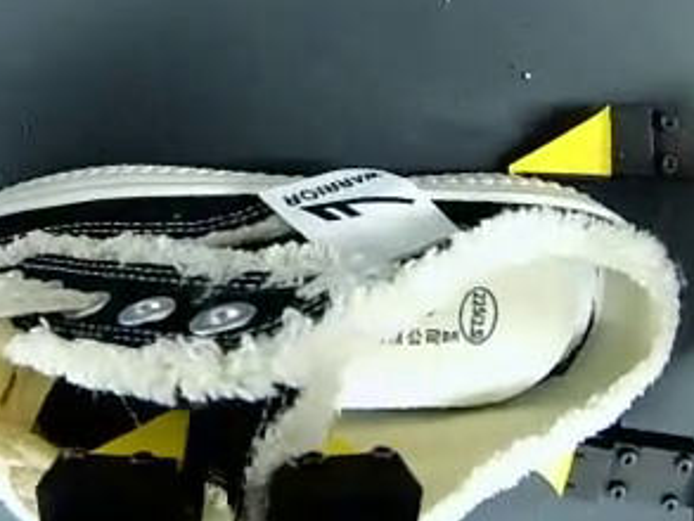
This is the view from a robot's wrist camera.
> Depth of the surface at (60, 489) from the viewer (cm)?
Approx. 6.0 centimeters
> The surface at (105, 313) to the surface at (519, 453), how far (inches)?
Approx. 4.2 inches
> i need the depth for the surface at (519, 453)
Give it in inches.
Approx. 4.8 inches
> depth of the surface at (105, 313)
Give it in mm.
Approx. 85 millimeters
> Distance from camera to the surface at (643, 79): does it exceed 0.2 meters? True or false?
False
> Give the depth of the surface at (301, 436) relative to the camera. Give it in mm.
Approx. 77 millimeters
